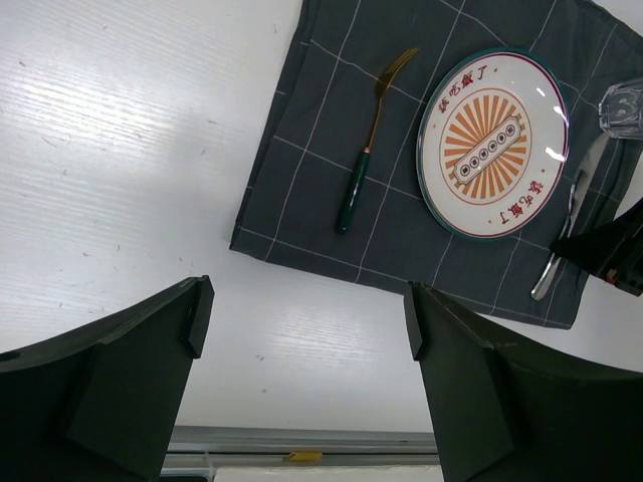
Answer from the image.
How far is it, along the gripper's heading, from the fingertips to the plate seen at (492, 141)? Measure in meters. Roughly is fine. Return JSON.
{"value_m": 0.28}

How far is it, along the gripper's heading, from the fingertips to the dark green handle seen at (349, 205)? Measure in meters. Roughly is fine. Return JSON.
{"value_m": 0.19}

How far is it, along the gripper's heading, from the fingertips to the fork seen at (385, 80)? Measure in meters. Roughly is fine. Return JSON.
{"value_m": 0.28}

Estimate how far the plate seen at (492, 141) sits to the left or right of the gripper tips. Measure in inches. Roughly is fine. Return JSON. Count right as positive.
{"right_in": 8}

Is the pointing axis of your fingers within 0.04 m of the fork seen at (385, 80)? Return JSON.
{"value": false}

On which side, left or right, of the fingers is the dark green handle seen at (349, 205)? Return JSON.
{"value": "right"}

